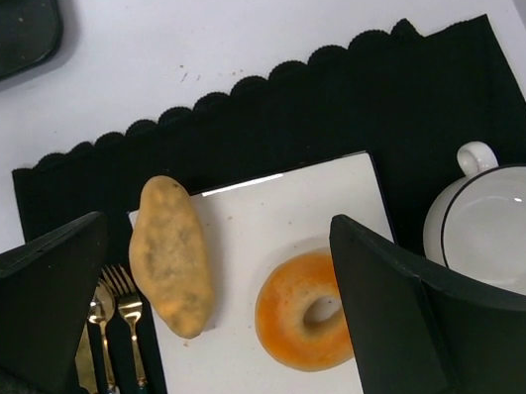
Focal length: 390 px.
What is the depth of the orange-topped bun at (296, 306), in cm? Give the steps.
Real span ≈ 7.9 cm
Edge pixels: (286, 262), (311, 370)
Apparent span = √((311 − 286)² + (370 − 262)²) = 111 px
Depth = focal length × real span ÷ apparent span = 390 × 7.9 ÷ 111 = 27.8 cm
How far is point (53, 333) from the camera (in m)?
0.107
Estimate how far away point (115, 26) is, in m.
0.402
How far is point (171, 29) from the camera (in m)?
0.388
